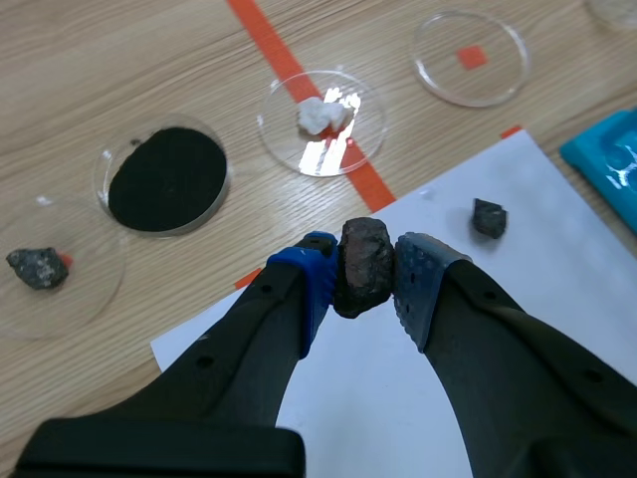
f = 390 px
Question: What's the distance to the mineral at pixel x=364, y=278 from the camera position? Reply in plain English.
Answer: The mineral at pixel x=364, y=278 sits 12.9 centimetres from the camera.

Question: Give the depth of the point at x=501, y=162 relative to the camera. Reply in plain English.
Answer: The distance from the camera to the point at x=501, y=162 comes out to 28.1 centimetres.

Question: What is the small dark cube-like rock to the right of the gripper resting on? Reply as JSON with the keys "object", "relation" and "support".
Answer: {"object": "small dark cube-like rock", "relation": "on", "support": "white paper"}

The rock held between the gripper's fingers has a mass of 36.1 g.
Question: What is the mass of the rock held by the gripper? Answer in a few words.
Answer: 36.1 g

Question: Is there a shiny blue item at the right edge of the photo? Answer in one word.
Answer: Yes

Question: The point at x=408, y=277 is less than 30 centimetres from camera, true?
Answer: yes

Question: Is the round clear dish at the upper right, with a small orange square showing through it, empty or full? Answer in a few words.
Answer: Empty

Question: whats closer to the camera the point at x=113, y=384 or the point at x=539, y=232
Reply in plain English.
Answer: Between the point at x=113, y=384 and the point at x=539, y=232, the one more in the foreground is the point at x=113, y=384.

